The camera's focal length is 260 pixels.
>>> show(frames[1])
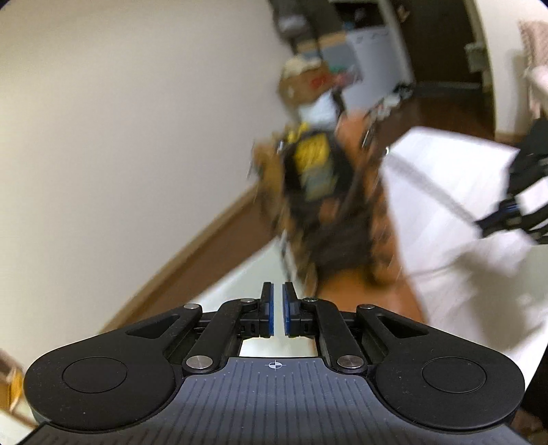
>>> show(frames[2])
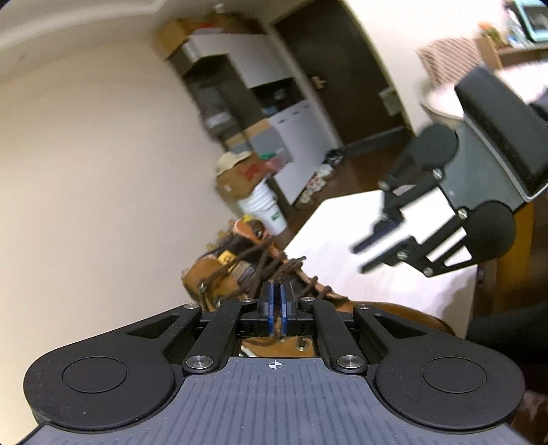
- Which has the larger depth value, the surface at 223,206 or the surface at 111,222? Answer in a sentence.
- For the surface at 223,206 versus the surface at 111,222, the deeper object is the surface at 223,206.
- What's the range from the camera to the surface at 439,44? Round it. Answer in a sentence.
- The distance between the lens and the surface at 439,44 is 1.1 metres.
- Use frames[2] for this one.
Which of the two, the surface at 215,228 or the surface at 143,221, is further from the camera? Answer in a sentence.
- Looking at the surface at 215,228 and the surface at 143,221, the one further back is the surface at 215,228.
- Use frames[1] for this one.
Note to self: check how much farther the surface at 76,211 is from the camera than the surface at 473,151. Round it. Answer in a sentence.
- Seen from the camera, the surface at 76,211 lies further off than the surface at 473,151 by about 0.8 metres.
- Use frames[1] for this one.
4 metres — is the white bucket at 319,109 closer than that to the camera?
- Yes.
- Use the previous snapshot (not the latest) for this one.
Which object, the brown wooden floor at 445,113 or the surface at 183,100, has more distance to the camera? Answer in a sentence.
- In terms of distance to the camera, between the brown wooden floor at 445,113 and the surface at 183,100 the larger belongs to the brown wooden floor at 445,113.
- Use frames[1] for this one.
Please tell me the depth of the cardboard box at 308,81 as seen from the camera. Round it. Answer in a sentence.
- The depth of the cardboard box at 308,81 is 1.8 metres.
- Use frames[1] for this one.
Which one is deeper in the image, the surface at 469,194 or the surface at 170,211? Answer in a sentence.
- Of the surface at 170,211 and the surface at 469,194, the more remote from the camera is the surface at 170,211.
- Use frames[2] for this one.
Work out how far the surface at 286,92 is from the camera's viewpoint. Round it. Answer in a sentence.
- From where the picture was taken, the surface at 286,92 is about 3.4 metres away.
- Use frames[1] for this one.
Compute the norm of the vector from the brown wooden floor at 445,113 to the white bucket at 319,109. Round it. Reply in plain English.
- Straight-line distance, the brown wooden floor at 445,113 to the white bucket at 319,109: 1.3 metres.
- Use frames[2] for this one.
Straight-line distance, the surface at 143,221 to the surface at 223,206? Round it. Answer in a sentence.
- The actual distance between the surface at 143,221 and the surface at 223,206 is close to 0.8 metres.
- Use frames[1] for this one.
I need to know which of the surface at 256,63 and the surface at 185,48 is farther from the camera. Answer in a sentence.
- Checking the surface at 256,63 against the surface at 185,48, the farther from the camera turns out to be the surface at 256,63.
